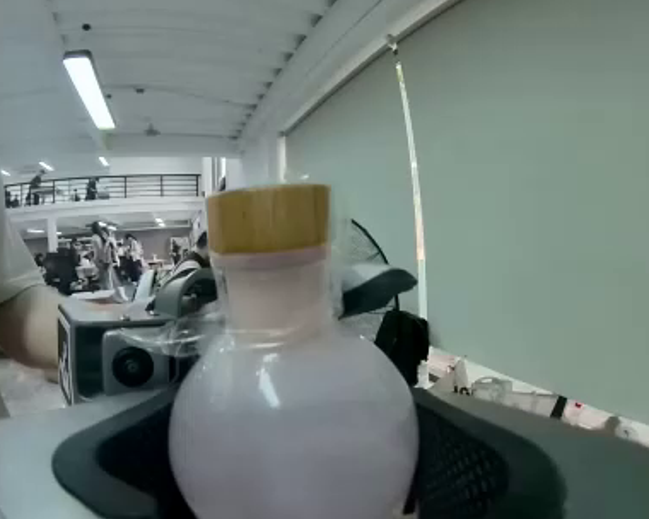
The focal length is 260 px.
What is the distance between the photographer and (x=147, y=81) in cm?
199.8

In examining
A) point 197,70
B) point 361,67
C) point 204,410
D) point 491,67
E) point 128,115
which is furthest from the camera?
point 128,115

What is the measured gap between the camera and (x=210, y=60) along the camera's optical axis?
1969 millimetres

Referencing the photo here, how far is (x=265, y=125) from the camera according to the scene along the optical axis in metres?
3.261

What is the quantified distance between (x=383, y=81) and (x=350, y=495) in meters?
2.133

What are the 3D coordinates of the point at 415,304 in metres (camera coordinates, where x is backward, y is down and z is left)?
(-1.684, 0.301, -0.616)

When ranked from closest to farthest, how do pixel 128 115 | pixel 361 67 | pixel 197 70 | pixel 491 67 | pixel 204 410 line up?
pixel 204 410 < pixel 491 67 < pixel 361 67 < pixel 197 70 < pixel 128 115

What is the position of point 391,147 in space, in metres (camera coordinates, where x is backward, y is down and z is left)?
(-1.697, -0.773, -0.472)

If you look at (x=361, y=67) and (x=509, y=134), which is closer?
(x=509, y=134)

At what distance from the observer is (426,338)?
5.058 feet

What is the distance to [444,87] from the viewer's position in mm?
1264

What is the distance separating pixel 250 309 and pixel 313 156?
2791 millimetres

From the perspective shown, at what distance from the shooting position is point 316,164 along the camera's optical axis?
2.567 meters

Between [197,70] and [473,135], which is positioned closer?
[473,135]

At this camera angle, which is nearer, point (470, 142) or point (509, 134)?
point (509, 134)

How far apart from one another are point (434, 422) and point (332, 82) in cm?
255.2

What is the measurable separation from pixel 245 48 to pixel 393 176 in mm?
1802

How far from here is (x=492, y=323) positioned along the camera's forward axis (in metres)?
1.212

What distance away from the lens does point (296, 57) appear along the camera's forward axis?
2.091 metres

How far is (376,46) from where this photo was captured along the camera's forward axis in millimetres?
1551

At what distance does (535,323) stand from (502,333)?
0.184 metres

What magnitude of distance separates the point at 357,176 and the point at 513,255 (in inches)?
51.82

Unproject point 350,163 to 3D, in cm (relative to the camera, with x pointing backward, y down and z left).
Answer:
(-210.8, -81.2, -22.8)
